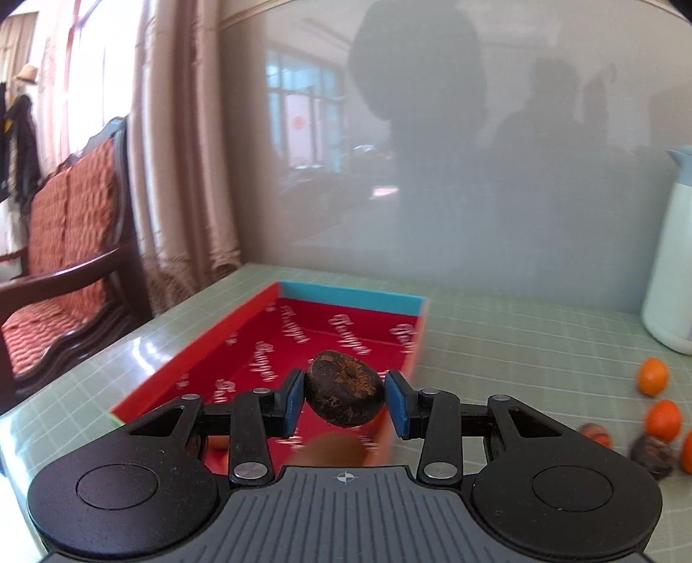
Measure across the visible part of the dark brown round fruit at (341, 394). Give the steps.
Actual size ≈ 2.8 cm
Edge pixels: (328, 422), (359, 360)
Size in the image = √((359 - 328)² + (422 - 360)²) = 69 px
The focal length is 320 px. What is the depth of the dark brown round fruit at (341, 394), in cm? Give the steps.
Distance from the camera = focal length × actual size / size in the image = 320 × 2.8 / 69 = 13.0 cm
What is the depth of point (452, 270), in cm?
49.2
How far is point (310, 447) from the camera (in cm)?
17.0
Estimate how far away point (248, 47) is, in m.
0.480
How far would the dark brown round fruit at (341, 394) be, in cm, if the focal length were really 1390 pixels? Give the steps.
Distance from the camera = focal length × actual size / size in the image = 1390 × 2.8 / 69 = 56.4 cm
